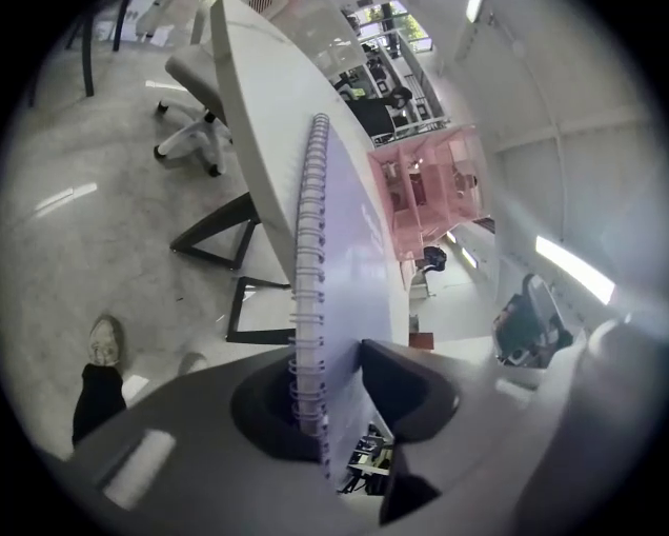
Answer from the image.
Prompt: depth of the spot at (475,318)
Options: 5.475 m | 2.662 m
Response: 2.662 m

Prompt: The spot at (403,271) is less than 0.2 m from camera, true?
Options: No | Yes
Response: No

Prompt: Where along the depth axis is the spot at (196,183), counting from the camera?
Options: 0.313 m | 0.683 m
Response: 0.683 m

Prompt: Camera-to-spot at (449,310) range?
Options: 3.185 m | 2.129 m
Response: 3.185 m

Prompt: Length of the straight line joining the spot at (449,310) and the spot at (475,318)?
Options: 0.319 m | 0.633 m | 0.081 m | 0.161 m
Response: 0.633 m

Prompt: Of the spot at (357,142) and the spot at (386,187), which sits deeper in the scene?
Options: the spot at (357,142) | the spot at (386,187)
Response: the spot at (386,187)

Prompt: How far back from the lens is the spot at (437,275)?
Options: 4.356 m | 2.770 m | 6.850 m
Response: 4.356 m

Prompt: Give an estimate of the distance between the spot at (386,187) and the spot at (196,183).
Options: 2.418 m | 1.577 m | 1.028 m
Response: 1.028 m

